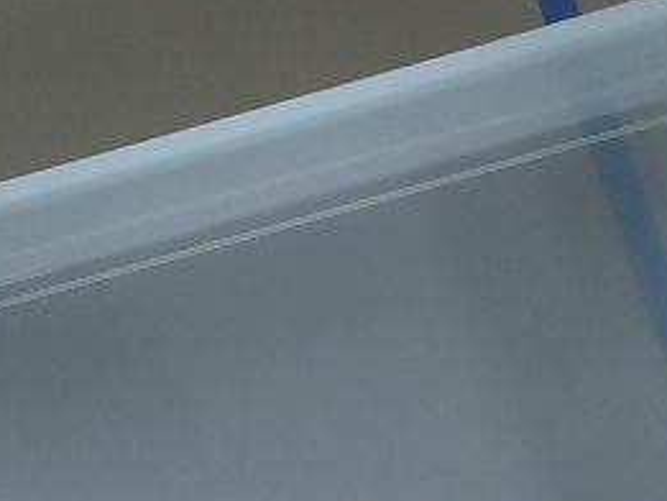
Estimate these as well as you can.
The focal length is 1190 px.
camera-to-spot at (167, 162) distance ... 24 centimetres
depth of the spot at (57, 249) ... 33 centimetres
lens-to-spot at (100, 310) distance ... 34 centimetres
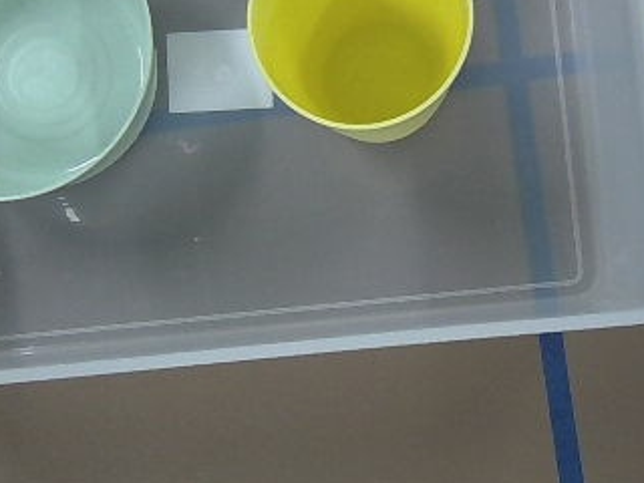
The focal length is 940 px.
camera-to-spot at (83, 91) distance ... 42 centimetres
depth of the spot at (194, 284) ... 41 centimetres
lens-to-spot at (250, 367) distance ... 40 centimetres
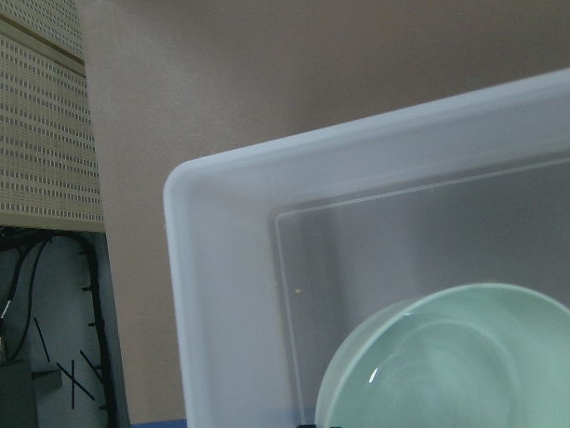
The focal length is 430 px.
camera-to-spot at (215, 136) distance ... 30 centimetres
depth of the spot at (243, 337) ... 24 centimetres
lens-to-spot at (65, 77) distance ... 99 centimetres
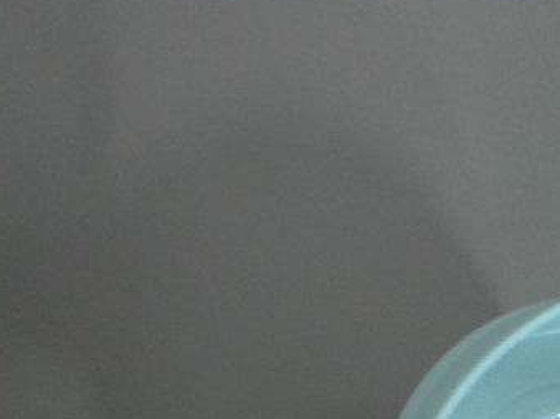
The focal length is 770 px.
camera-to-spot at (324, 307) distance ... 25 centimetres
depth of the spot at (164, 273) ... 24 centimetres
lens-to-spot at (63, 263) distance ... 24 centimetres
